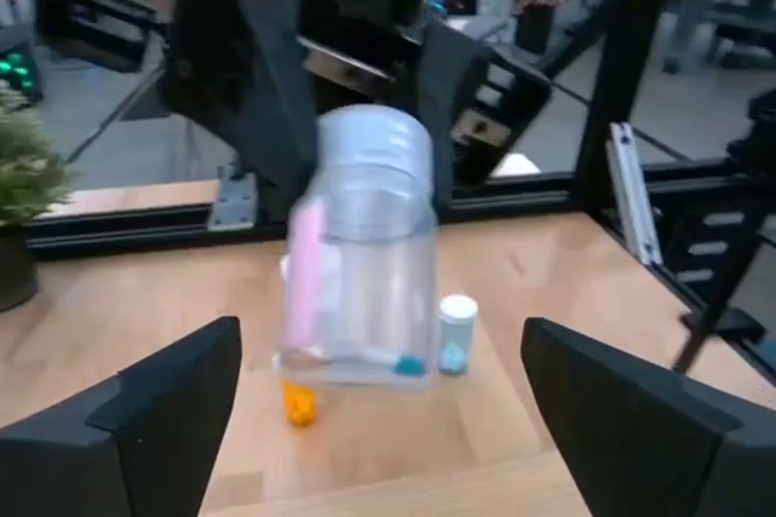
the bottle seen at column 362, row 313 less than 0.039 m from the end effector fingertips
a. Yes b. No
a
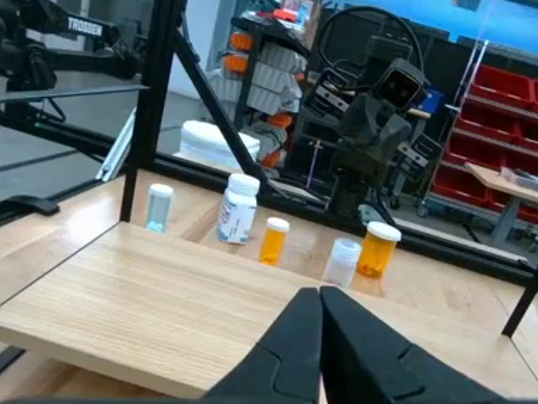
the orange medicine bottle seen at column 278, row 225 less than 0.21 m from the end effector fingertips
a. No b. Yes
a
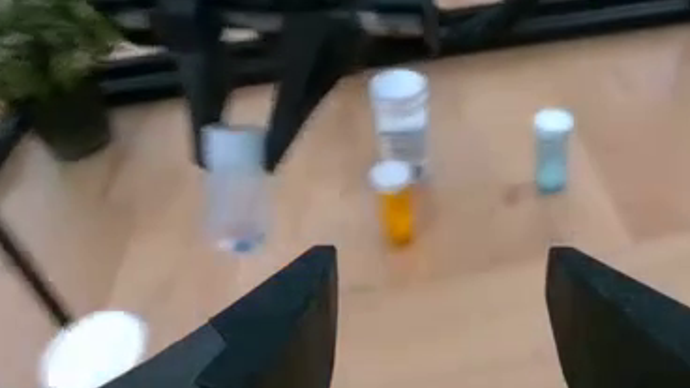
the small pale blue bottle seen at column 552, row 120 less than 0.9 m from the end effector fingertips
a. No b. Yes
b
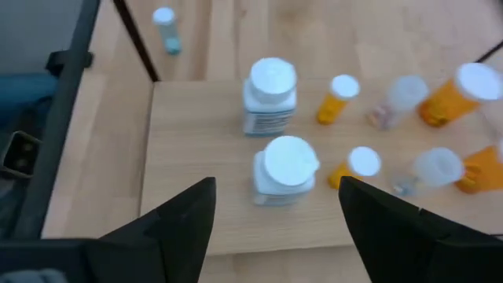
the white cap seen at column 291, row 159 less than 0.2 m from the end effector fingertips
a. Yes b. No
a
